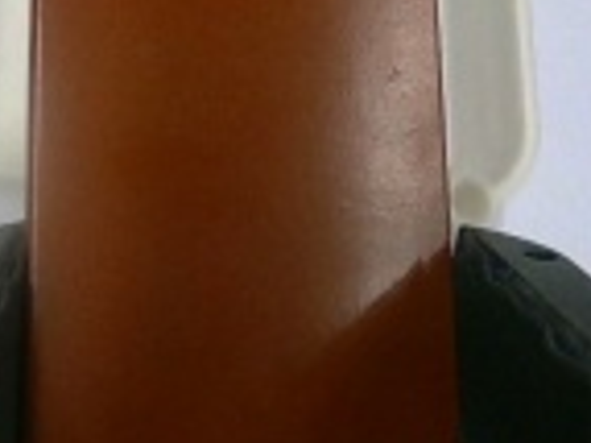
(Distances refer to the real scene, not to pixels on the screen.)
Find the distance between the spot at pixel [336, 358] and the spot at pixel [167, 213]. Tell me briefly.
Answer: 2 cm or so.
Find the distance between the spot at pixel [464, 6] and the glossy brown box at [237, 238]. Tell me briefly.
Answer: 23 cm or so.
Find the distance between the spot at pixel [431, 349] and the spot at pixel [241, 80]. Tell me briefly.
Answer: 3 cm or so.
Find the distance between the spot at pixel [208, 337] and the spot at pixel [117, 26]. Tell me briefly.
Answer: 3 cm or so.
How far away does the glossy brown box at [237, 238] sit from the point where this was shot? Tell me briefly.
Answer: Maybe 8 cm.
